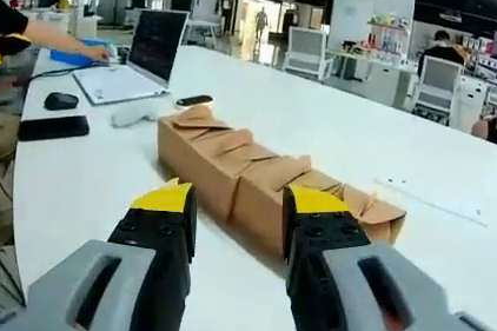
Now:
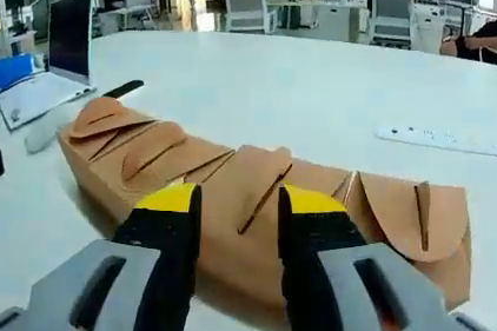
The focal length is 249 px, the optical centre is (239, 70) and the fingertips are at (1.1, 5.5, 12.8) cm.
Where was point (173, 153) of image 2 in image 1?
[245, 148]
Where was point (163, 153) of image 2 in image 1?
[239, 147]
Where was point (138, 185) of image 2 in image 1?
[223, 161]
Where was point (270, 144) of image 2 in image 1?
[297, 155]
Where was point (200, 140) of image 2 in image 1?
[260, 146]
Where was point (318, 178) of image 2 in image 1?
[317, 181]
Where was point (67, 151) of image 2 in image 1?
[165, 132]
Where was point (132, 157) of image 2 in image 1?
[222, 144]
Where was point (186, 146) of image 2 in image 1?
[252, 147]
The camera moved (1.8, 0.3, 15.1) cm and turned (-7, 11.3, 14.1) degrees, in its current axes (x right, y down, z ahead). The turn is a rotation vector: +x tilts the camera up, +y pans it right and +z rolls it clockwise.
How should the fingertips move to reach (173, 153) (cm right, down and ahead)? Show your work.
Match in image 1: (245, 148)
Lens distortion: too large to triangulate
Estimated depth ≈ 18.9 cm
Right of the camera ≈ -5.4 cm
Down from the camera ≈ 6.7 cm
Offset = (right, down, depth) - fingertips = (-5.4, 6.7, 18.9) - (1.1, 5.5, 12.8) = (-6.5, 1.2, 6.1) cm
Would the fingertips close on that exact spot? no
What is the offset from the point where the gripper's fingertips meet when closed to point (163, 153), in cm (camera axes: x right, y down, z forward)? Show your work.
Match in image 1: (239, 147)
Lens distortion: too large to triangulate
Estimated depth ≈ 18.6 cm
Right of the camera ≈ -6.2 cm
Down from the camera ≈ 6.7 cm
Offset = (right, down, depth) - fingertips = (-6.2, 6.7, 18.6) - (1.1, 5.5, 12.8) = (-7.3, 1.2, 5.8) cm
Would the fingertips close on that exact spot? no
